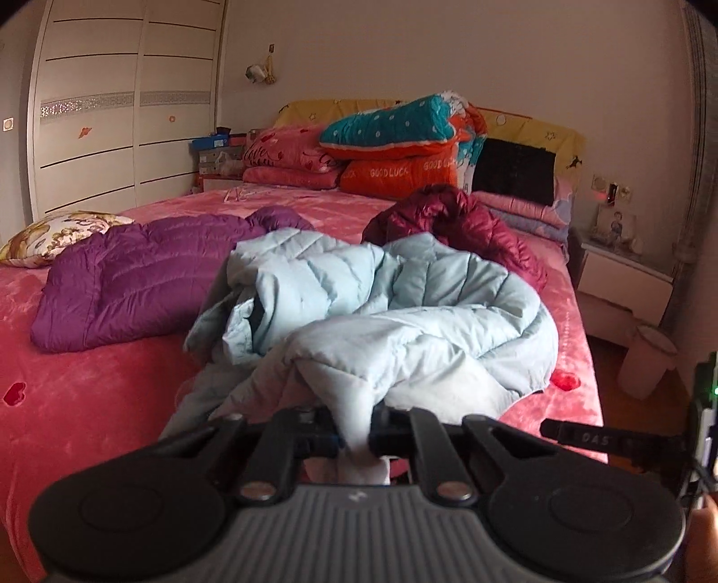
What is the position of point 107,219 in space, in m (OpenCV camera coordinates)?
(-0.706, -0.268, 0.726)

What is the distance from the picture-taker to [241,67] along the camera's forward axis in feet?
6.554

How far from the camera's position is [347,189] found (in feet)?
4.837

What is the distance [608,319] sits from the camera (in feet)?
3.979

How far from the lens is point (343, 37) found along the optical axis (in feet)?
5.233

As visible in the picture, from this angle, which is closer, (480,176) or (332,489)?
(332,489)

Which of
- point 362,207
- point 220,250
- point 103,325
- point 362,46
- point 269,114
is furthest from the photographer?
point 269,114

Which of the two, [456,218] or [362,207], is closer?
[456,218]

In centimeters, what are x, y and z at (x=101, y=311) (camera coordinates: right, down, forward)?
(-34.3, -0.2, 35.5)

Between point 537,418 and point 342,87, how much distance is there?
2.143 m

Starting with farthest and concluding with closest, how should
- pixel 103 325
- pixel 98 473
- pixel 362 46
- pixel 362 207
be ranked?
pixel 362 46
pixel 362 207
pixel 103 325
pixel 98 473

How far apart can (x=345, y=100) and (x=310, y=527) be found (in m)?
2.181

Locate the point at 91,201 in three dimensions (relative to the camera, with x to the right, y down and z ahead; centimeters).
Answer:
(-176.2, -75.0, 161.4)

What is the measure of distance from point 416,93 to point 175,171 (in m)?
1.850

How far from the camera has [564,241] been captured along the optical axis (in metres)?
1.189

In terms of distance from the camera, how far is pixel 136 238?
1.570 feet

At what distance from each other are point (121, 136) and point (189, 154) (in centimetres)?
65.7

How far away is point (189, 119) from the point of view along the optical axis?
2.084 metres

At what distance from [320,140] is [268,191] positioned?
1.139 ft

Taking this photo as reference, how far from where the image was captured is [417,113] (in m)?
1.074

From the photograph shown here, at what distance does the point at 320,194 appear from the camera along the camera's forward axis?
1377mm

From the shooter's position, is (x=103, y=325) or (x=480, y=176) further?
(x=480, y=176)

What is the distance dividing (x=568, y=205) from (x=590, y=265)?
27.5cm
